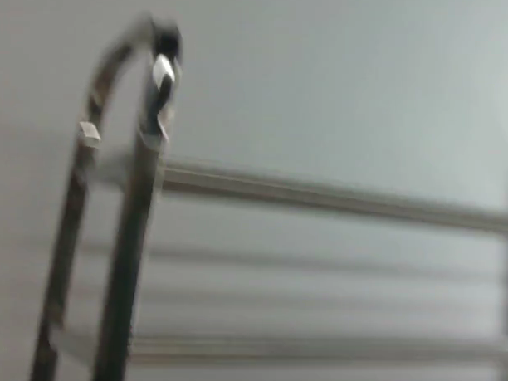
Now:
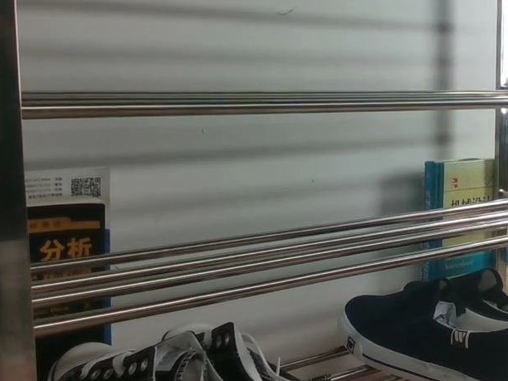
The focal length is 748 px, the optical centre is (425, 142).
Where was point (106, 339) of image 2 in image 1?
out of view
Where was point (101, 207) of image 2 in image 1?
out of view
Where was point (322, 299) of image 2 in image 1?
out of view
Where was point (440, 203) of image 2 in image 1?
out of view
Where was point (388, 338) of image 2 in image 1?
out of view
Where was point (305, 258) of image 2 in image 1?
out of view
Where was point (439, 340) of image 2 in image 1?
out of view
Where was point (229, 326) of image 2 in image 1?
out of view
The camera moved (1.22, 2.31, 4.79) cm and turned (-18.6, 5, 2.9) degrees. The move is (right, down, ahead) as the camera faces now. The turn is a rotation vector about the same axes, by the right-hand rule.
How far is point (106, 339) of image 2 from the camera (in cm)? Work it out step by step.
Match in image 1: out of view, so can't triangulate
Depth ≈ 71.5 cm
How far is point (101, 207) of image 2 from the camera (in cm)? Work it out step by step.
Match in image 1: out of view, so can't triangulate
Depth ≈ 71.6 cm
